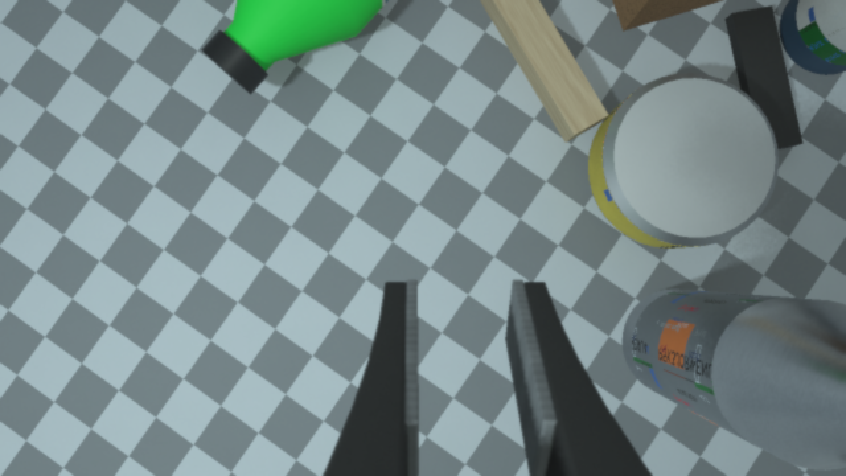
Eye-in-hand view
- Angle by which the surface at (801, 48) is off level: 89°
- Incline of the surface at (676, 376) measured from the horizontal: 90°
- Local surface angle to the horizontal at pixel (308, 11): 51°
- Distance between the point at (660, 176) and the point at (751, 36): 4 inches
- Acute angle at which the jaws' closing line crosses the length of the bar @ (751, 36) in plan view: 80°
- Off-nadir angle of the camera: 3°
